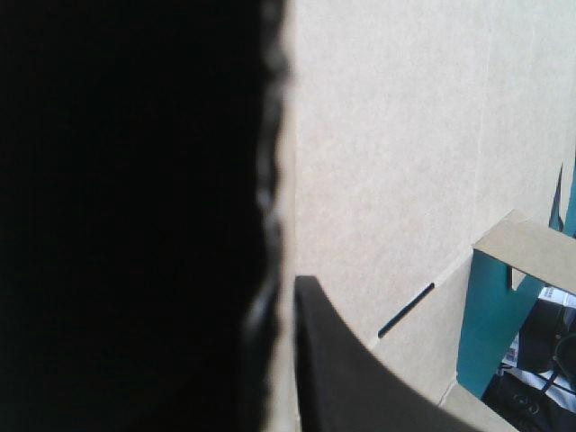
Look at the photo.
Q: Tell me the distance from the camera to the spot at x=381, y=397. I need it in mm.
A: 66 mm.
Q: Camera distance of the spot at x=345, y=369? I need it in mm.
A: 75 mm.
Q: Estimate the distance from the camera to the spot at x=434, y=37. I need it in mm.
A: 186 mm.
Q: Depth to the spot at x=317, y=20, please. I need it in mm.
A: 128 mm.
